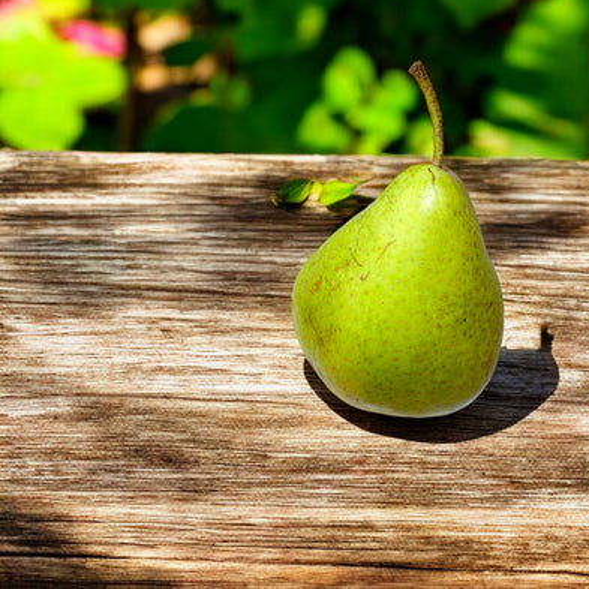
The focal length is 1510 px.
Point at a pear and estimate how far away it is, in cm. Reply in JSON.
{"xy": [403, 295], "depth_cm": 46.0}
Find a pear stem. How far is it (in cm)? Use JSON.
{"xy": [430, 108], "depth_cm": 48.8}
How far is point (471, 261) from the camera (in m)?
0.471
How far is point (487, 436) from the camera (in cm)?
47.4
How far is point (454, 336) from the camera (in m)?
0.460
